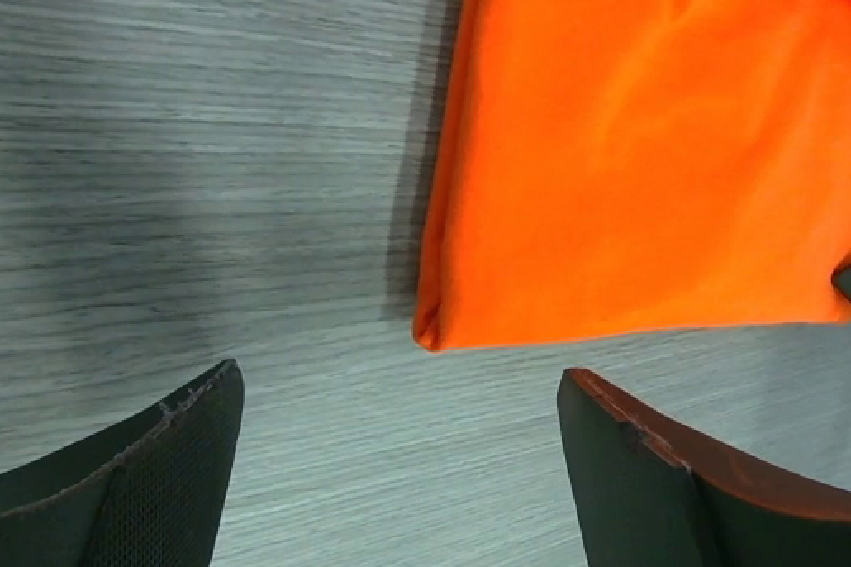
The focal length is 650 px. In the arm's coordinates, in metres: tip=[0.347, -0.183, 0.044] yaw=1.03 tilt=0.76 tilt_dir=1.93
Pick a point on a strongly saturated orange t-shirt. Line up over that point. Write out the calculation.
Strongly saturated orange t-shirt: at (691, 91)
Spot straight below the gripper: (346, 335)
Gap right in the picture ~ 0.104 m
Gap up in the picture ~ 0.064 m
Picture right, in the arm's axes = (cos(yaw), sin(yaw)) = (cos(1.03), sin(1.03)) = (0.515, 0.857)
Picture up, in the arm's axes = (-sin(yaw), cos(yaw)) = (-0.857, 0.515)
Move = gap right * picture right + gap up * picture up = 0.104 * (0.515, 0.857) + 0.064 * (-0.857, 0.515) = (-0.001, 0.122) m
Target = tip + move = (0.347, -0.183) + (-0.001, 0.122) = (0.346, -0.061) m
Distance to move = sqrt((-0.001)**2 + 0.122**2) = 0.122 m
Lined up already (within 0.02 m)? 0.122 >= 0.02, so no
